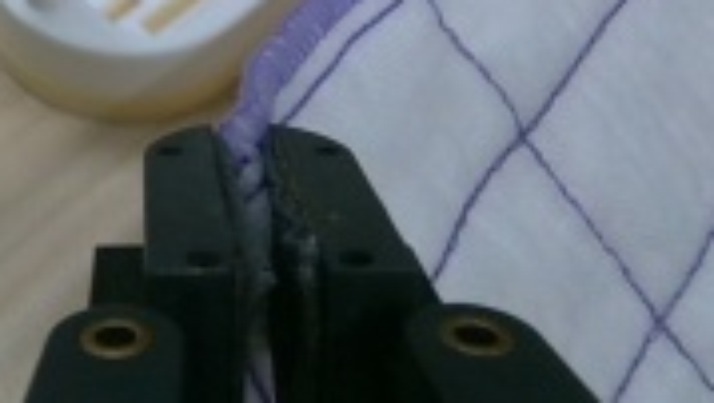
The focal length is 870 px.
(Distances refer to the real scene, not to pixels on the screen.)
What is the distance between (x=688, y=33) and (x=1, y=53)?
155 mm

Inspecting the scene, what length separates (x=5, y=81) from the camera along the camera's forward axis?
189 mm

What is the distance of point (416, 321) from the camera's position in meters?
0.076

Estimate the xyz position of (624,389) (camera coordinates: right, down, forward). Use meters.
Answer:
(0.049, 0.035, 0.182)

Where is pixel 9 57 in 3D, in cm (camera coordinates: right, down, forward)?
(-7.8, -3.2, 18.4)

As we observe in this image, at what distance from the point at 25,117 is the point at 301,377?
127 mm

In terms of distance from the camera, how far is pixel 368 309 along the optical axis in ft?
0.260

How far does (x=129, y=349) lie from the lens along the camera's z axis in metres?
0.069

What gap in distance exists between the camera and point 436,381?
0.226ft

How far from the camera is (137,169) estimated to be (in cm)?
18.7

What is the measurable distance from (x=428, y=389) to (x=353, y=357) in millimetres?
12

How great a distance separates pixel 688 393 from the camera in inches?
7.39

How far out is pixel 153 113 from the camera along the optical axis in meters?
0.190

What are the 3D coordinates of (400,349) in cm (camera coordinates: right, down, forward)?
(0.3, 1.2, 7.5)

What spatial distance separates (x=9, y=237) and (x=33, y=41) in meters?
0.041

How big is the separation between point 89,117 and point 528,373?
0.468ft

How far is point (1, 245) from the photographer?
0.555 ft
